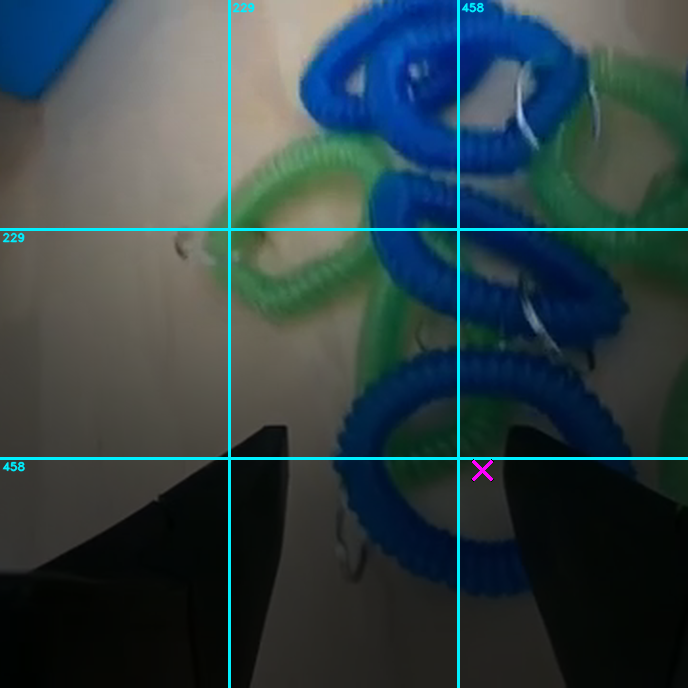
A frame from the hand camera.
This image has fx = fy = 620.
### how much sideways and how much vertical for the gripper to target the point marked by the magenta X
Right by 19 millimetres, down by 14 millimetres

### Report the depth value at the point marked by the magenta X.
132 millimetres

